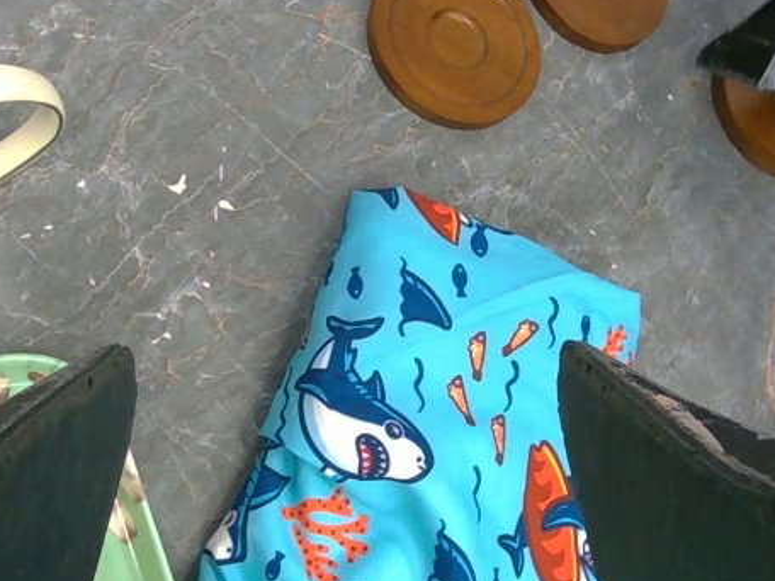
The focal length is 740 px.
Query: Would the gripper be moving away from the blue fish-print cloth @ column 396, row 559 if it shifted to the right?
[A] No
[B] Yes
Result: [A] No
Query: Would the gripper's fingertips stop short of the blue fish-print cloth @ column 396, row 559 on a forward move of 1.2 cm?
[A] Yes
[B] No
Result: [A] Yes
